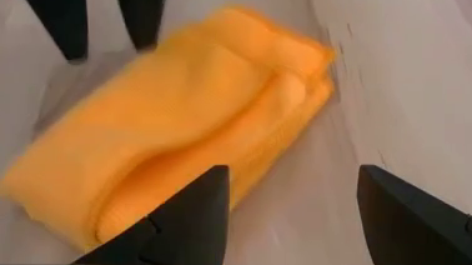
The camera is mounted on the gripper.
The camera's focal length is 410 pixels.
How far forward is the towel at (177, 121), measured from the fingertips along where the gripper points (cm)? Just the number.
9.4
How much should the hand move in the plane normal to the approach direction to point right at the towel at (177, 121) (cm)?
left 5.4, down 2.1
